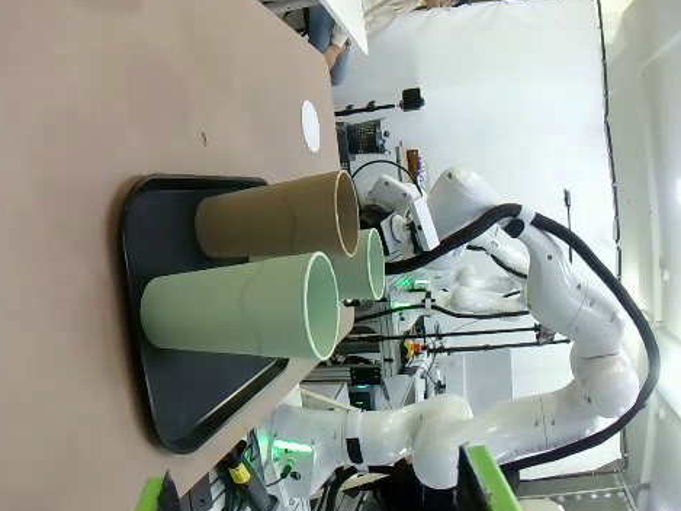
est. length of the cup at <273, 307> = 17.2 centimetres
the cup at <273, 307> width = 7.1 centimetres
point-to-point distance the tray at <193, 392>–the cup at <273, 307> = 19.6 centimetres
